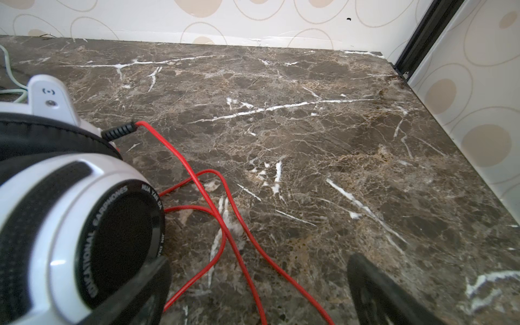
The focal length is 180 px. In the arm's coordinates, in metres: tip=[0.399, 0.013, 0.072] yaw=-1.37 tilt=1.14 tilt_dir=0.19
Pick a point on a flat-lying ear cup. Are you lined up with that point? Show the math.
Flat-lying ear cup: pixel (44, 131)
Where the gripper would land, going straight down: (256, 282)
Offset right in the picture ≈ -0.129 m
Offset up in the picture ≈ 0.062 m
Picture right, in the arm's axes = (cos(yaw), sin(yaw)) = (cos(-1.37), sin(-1.37)) = (0.199, -0.980)
Picture up, in the arm's axes = (-sin(yaw), cos(yaw)) = (0.980, 0.199)
Move = offset right * picture right + offset up * picture up = -0.129 * (0.199, -0.980) + 0.062 * (0.980, 0.199) = (0.035, 0.139) m
Target = tip + move = (0.399, 0.013) + (0.035, 0.139) = (0.434, 0.152) m
Length of the move = sqrt(0.035^2 + 0.139^2) = 0.143 m
Lined up (within 0.02 m)? 0.143 >= 0.02, so no
